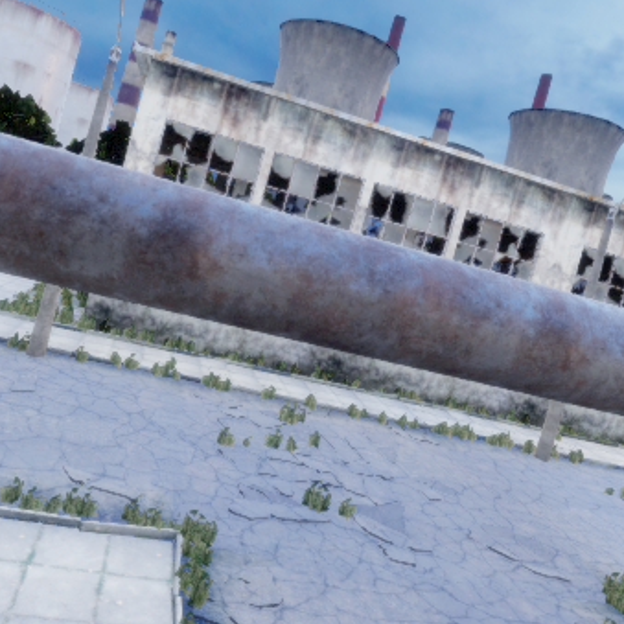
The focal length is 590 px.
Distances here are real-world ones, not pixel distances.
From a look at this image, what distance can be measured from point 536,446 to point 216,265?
22.7m

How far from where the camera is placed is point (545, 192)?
24.4 meters

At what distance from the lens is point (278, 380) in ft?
71.1

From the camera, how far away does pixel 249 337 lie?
22.6m

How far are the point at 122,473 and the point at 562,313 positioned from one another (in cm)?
1032

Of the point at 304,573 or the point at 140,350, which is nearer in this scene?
the point at 304,573

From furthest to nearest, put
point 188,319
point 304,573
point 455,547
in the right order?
point 188,319
point 455,547
point 304,573

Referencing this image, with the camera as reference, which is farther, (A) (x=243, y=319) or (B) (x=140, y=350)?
(B) (x=140, y=350)

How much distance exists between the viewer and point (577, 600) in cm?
1196

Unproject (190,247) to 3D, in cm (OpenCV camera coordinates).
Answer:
(-51, -28, 244)

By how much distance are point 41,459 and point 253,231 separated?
10353mm

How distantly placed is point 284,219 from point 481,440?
20.2 m

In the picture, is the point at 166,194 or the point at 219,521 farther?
the point at 219,521

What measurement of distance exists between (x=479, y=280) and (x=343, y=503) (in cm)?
1035

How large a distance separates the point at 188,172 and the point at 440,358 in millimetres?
46269

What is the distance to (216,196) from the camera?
2.62m

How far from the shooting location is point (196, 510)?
10.0 metres

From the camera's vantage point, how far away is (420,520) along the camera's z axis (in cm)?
1347

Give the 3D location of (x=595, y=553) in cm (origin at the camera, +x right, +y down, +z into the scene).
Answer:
(653, 547, 1449)

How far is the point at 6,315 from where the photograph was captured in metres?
19.8

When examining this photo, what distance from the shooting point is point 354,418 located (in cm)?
1960

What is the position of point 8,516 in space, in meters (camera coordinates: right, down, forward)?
(-4.60, 3.03, 9.19)

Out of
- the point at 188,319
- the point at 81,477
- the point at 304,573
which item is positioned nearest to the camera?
the point at 304,573
